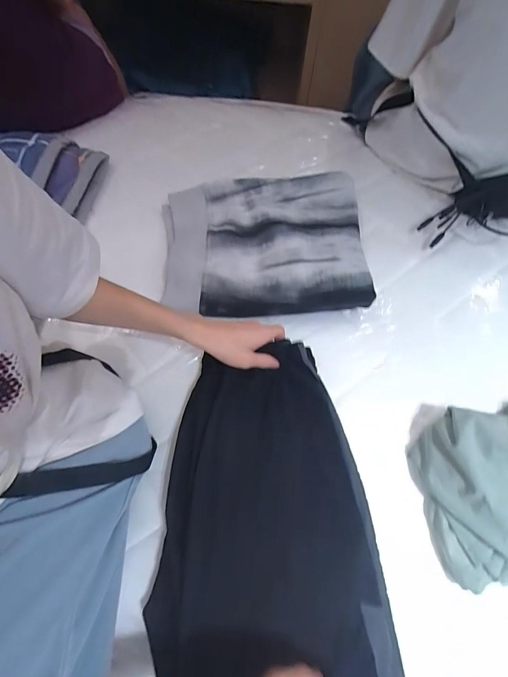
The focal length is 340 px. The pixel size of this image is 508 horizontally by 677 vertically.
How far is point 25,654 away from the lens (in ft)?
0.90

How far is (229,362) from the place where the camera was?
45.5 centimetres

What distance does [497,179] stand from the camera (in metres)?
0.62

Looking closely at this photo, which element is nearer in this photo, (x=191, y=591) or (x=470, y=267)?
(x=191, y=591)

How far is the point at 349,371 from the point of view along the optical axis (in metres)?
0.55

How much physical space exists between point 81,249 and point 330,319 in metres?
0.39

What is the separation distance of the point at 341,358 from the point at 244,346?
19.0 centimetres

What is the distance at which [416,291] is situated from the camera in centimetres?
60.6

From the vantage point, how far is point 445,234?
0.62 m

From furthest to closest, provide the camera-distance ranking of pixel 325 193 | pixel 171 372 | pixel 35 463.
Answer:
1. pixel 325 193
2. pixel 171 372
3. pixel 35 463

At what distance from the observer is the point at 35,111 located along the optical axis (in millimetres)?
745

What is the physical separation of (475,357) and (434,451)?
196mm

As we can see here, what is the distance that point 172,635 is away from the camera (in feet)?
1.27

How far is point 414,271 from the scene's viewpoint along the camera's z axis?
0.62 m

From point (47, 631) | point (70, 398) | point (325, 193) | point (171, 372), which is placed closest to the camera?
point (47, 631)

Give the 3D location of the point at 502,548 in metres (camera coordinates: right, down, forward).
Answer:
(0.294, 0.249, 0.405)

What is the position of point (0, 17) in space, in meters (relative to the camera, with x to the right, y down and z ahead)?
(-0.482, -0.611, 0.649)

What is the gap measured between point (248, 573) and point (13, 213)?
0.44m

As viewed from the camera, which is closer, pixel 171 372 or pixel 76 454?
pixel 76 454

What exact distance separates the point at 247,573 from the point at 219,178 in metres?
0.64

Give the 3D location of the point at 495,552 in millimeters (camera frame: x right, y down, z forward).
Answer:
(295, 261, 417)

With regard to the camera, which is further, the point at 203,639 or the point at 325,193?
the point at 325,193

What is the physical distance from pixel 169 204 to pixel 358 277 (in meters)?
0.37
